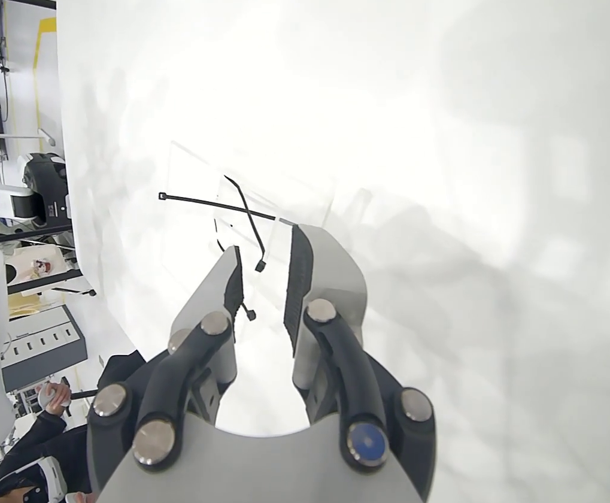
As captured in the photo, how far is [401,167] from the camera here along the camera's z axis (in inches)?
5.26

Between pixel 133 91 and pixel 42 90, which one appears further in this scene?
pixel 42 90

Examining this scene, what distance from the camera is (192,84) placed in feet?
0.662

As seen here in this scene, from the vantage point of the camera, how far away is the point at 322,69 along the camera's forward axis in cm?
14.1

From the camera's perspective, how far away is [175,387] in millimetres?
66

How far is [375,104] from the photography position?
132 millimetres

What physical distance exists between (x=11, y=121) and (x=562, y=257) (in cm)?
428.9

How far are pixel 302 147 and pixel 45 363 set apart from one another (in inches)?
134.19

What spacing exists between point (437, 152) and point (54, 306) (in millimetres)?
3694

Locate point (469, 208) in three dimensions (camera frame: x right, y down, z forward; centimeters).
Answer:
(6.7, -1.7, 12.3)

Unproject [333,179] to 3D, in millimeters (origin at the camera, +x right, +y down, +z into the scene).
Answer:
(15, -37, 156)

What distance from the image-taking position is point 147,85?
0.237 meters

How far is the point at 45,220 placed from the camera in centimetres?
167.1

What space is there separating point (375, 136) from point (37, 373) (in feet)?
11.369

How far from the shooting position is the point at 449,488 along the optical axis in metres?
0.162

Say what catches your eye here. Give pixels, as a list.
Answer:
- curved zip tie (251, 215)
- straight zip tie (215, 206)

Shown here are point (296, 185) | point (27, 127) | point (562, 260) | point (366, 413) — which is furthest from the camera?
point (27, 127)

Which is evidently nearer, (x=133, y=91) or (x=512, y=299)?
(x=512, y=299)
